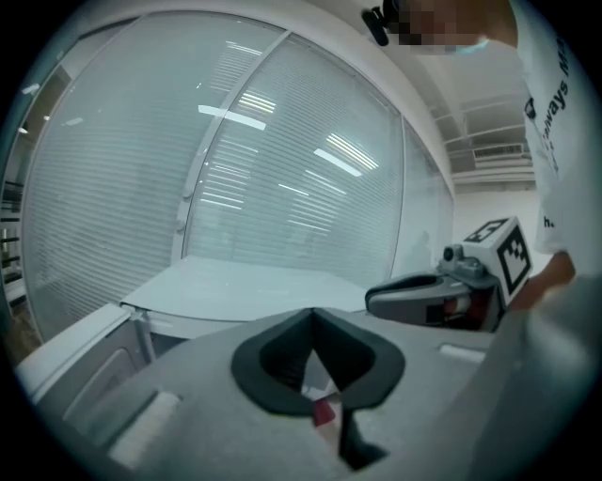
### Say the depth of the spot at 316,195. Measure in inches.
roughly 24.3 in

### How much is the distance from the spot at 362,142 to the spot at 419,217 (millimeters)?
roughly 936 mm

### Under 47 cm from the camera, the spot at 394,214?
no

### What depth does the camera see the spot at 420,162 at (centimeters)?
roughly 115.6 cm

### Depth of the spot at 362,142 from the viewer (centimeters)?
roughly 73.5 cm

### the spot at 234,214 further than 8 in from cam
yes

